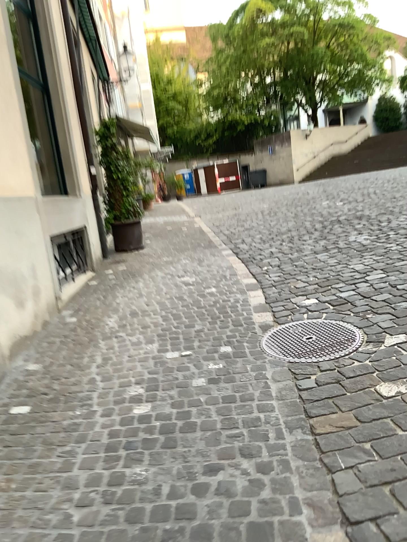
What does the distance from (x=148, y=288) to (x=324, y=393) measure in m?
2.82

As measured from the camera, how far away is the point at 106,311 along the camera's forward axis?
4.37 metres

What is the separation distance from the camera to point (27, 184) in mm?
3971

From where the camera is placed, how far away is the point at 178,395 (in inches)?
105

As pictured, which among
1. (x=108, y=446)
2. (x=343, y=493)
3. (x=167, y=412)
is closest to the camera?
(x=343, y=493)

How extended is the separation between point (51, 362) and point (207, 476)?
179 cm

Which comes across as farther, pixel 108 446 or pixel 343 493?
pixel 108 446

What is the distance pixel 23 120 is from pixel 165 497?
3437 millimetres

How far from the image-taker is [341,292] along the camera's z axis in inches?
160

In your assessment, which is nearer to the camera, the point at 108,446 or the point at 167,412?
the point at 108,446

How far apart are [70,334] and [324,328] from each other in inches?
82.7

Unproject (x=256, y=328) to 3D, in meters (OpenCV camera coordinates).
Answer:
(0.42, 0.47, 3.62)

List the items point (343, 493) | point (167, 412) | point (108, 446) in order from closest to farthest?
point (343, 493), point (108, 446), point (167, 412)

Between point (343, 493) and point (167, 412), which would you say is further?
point (167, 412)

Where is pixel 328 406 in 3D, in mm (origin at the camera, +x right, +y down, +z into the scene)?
(663, 732, 2410)

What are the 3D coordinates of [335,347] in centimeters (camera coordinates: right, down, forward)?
(89, 53, 307)

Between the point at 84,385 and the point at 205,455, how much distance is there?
112cm

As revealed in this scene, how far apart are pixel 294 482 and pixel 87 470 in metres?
0.96

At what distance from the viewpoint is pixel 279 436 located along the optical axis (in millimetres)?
2217

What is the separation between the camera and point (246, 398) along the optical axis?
2.58 meters

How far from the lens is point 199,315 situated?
400 cm

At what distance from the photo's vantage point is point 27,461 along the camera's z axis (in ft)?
7.36

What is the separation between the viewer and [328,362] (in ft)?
9.41
